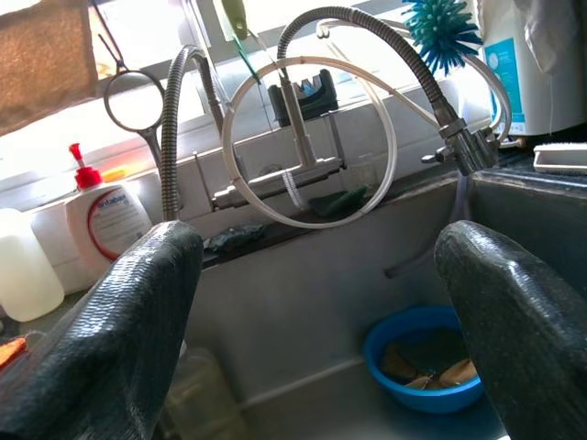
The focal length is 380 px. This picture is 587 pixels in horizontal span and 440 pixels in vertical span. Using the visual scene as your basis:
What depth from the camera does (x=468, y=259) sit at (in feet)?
0.269

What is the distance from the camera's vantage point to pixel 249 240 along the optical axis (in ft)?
1.563

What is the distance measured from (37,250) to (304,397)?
16.16 inches

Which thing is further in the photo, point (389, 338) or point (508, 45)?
point (389, 338)

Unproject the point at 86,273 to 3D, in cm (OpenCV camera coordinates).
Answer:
(-29.2, 7.8, 50.5)

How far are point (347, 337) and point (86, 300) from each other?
1.639 feet

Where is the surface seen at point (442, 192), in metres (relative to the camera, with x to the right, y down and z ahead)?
(0.203, -0.035, 0.500)

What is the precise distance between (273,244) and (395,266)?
0.178m

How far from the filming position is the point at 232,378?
1.657 ft

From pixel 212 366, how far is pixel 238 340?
5.3 centimetres

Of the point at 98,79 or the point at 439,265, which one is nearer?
the point at 439,265

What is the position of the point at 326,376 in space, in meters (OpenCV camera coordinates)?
(0.044, 0.230, 0.524)

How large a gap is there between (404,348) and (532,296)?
474 millimetres

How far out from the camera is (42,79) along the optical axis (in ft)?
1.510

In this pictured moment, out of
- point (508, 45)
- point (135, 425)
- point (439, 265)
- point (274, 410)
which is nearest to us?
point (135, 425)

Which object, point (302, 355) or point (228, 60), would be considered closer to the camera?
point (228, 60)

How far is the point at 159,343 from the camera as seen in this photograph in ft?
0.228

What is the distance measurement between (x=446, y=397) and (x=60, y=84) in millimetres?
599

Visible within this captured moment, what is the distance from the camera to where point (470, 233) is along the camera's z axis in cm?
8.6

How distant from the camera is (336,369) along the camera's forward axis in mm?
527

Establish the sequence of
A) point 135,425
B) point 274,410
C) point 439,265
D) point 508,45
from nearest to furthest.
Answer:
point 135,425 → point 439,265 → point 508,45 → point 274,410

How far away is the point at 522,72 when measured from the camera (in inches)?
16.56

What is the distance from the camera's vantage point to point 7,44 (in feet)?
1.453
